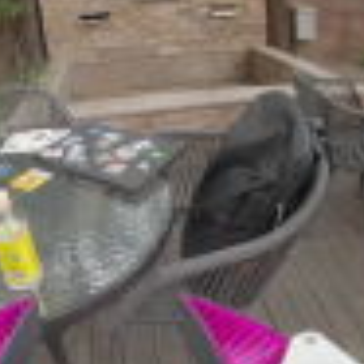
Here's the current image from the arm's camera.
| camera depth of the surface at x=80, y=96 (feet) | 12 |
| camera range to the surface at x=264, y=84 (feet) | 12 |
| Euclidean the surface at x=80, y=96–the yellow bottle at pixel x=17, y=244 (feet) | 11 |
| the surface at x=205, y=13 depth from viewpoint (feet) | 11 |
